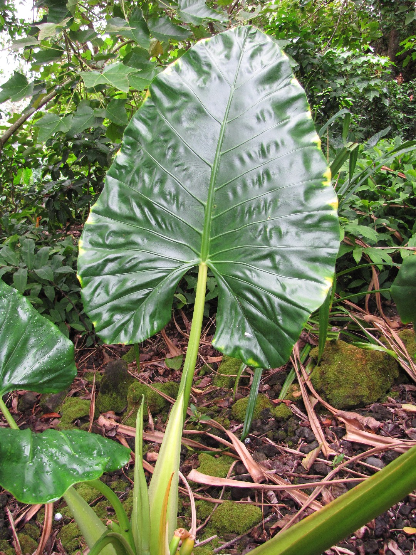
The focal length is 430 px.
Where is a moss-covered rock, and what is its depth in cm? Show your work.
Location: (353, 375)
Opposite edges: (312, 373), (397, 376)
Apparent span = √((397 - 312)² + (376 - 373)²) = 85 px
Actual span ≈ 23.0 cm
Depth = focal length · actual span / apparent span = 430 · 23.0 / 85 = 116.4 cm
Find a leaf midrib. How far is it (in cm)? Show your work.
Location: (215, 168)
Opposite edges: (201, 259), (245, 33)
Apparent span = √((245 - 201)² + (259 - 33)²) = 230 px
Actual span ≈ 50.4 cm
Depth = focal length · actual span / apparent span = 430 · 50.4 / 230 = 94.2 cm
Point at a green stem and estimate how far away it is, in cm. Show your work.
Location: (193, 337)
Opposite edges: (183, 419), (205, 264)
Apparent span = √((205 - 183)² + (419 - 264)²) = 157 px
Actual span ≈ 31.7 cm
Depth = focal length · actual span / apparent span = 430 · 31.7 / 157 = 86.8 cm
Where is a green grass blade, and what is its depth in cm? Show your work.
Location: (252, 402)
Opposite edges: (242, 440), (259, 368)
Apparent span = √((259 - 242)² + (440 - 368)²) = 74 px
Actual span ≈ 18.2 cm
Depth = focal length · actual span / apparent span = 430 · 18.2 / 74 = 105.8 cm
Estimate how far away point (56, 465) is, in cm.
62.3
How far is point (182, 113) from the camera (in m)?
0.916
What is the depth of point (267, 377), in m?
1.264
